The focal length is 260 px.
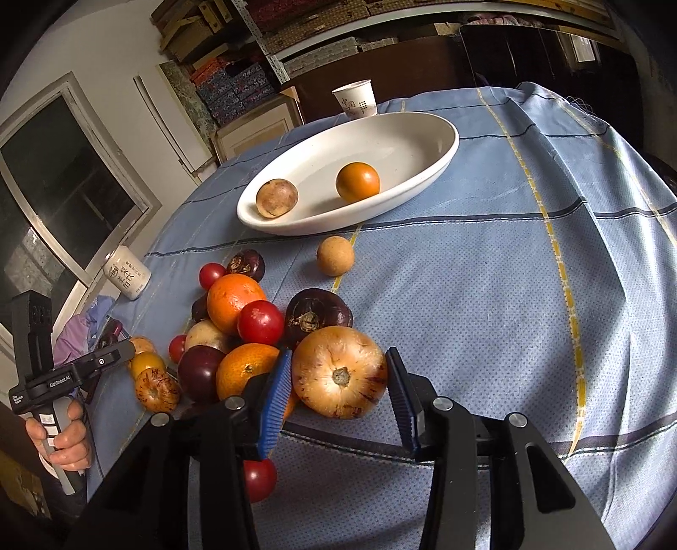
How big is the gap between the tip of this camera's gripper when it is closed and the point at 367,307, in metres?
0.04

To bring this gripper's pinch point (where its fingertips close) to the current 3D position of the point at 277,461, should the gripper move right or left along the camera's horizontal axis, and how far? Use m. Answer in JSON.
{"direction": "left", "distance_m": 0.037}

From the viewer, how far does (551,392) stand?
8.6 cm

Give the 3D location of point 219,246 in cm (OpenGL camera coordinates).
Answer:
(-15.6, 5.5, -30.8)

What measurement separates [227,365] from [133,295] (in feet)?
1.20

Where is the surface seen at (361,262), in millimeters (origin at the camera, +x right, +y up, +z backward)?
(16, 19, -192)

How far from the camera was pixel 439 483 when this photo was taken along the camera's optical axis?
4.5cm

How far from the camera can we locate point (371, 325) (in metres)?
0.15

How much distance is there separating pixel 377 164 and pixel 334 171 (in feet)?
0.19

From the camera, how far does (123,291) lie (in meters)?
0.33

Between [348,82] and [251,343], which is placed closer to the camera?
[251,343]

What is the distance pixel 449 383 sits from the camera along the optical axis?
0.12 meters

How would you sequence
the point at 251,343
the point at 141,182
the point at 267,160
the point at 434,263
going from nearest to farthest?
the point at 251,343 → the point at 434,263 → the point at 267,160 → the point at 141,182

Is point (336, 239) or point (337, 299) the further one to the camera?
point (336, 239)

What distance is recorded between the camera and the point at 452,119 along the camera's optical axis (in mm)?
311

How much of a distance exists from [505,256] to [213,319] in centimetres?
20.4

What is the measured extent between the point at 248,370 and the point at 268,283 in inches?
4.30

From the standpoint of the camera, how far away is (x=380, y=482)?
9.7cm

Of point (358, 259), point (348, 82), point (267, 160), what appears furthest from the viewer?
point (348, 82)

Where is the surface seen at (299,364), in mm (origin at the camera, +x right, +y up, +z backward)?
(-19, -34, -114)

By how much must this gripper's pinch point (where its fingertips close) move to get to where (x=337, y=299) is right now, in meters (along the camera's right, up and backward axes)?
(-0.003, 0.030, -0.024)

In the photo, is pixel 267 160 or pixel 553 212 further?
pixel 267 160

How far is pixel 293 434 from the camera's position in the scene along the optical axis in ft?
0.42

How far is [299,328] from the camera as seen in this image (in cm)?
15.0

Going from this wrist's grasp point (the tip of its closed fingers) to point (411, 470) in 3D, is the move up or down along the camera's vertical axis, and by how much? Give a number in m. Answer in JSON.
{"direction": "down", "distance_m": 0.047}

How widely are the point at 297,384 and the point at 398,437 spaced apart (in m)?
0.06

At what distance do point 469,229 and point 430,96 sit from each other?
419mm
